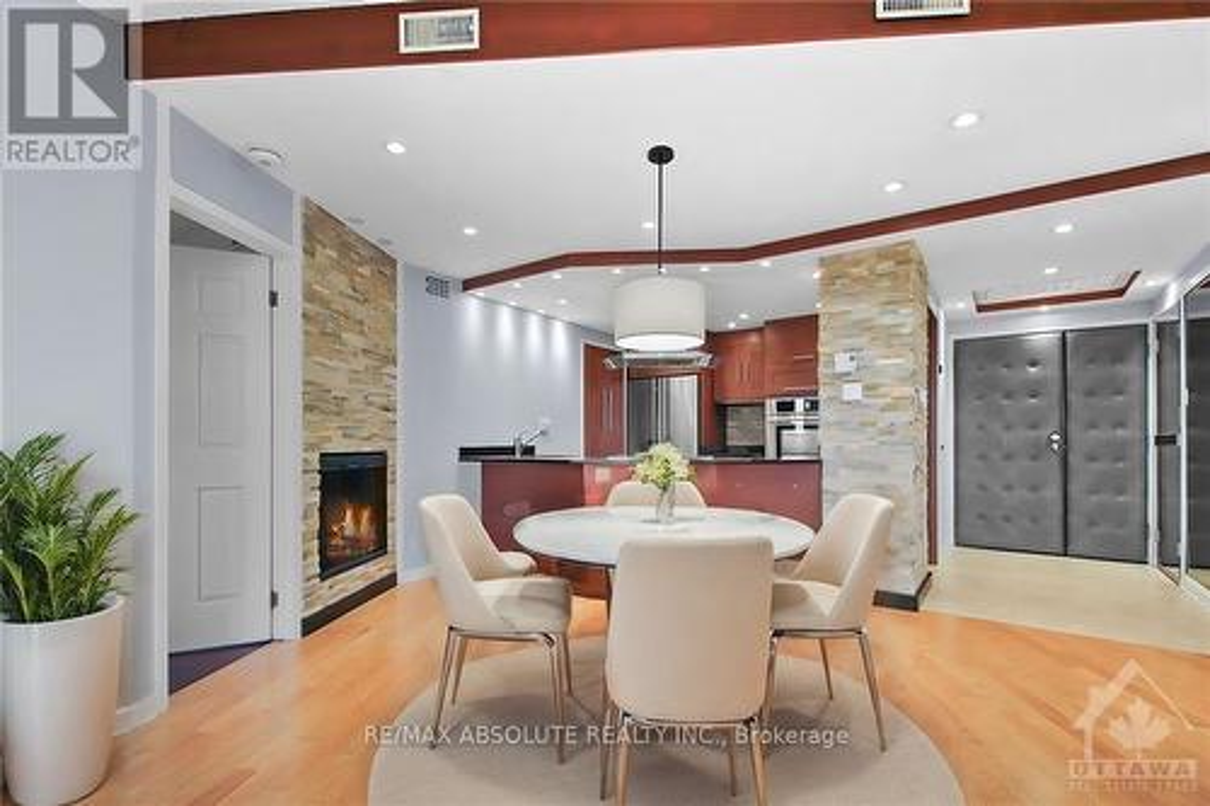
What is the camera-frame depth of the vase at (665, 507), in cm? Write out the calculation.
Edge pixels: (665, 487), (665, 523)
Actual size across the line of sight ≈ 15.0 cm
Apparent size = 523 − 487 = 36 px
Focal length ≈ 630 px
Depth = focal length × actual size / apparent size = 630 × 15.0 / 36 = 262.5 cm
